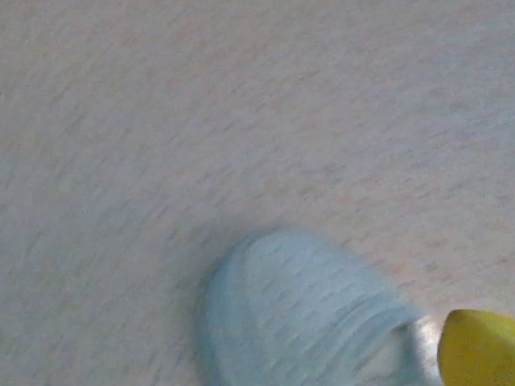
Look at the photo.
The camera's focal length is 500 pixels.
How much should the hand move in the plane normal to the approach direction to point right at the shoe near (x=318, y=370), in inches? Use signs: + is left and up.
(-1.9, -3.5)
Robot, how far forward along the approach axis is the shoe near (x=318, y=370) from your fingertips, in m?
0.066
